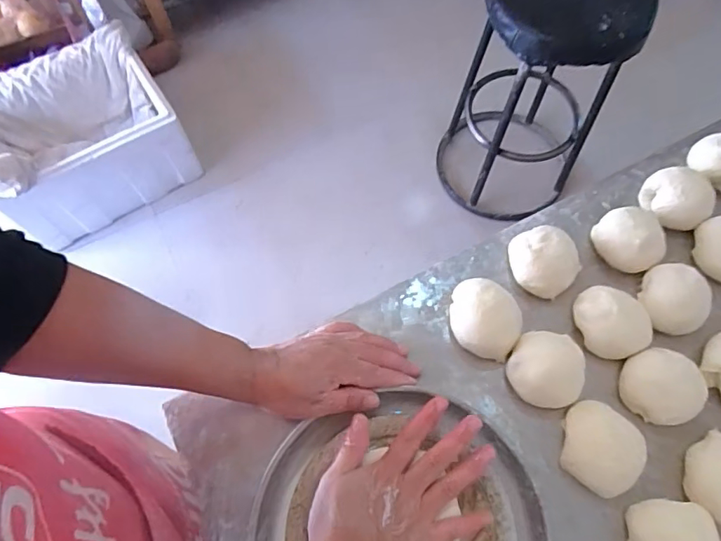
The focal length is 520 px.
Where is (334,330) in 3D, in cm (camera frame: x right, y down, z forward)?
(-2.5, 5.6, 48.7)

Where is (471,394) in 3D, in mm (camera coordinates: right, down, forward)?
(106, 118, 491)

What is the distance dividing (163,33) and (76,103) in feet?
1.583

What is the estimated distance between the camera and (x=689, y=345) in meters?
0.503

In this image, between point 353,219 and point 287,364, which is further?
point 353,219

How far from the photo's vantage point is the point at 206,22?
172.5cm

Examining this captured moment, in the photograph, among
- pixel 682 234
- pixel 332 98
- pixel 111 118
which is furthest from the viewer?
pixel 332 98

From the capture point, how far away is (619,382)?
18.79 inches

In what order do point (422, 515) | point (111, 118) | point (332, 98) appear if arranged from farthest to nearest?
1. point (332, 98)
2. point (111, 118)
3. point (422, 515)

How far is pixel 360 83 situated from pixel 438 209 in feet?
1.957

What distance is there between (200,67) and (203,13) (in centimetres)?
17.8

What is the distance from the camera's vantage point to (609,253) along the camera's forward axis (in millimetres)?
524

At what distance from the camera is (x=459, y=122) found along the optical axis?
1.614 meters

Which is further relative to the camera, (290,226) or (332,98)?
(332,98)

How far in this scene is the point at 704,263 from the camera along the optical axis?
1.756 feet

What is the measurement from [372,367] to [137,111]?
129.8cm

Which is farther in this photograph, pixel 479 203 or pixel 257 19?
pixel 257 19

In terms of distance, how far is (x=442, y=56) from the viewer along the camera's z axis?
2008 mm

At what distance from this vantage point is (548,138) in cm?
154.8

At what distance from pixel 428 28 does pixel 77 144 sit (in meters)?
1.347

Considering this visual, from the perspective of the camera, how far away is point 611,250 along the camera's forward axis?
0.521 m

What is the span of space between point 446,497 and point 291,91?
1.728 meters

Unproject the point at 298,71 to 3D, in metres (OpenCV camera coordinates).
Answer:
(-0.222, -0.715, 1.853)
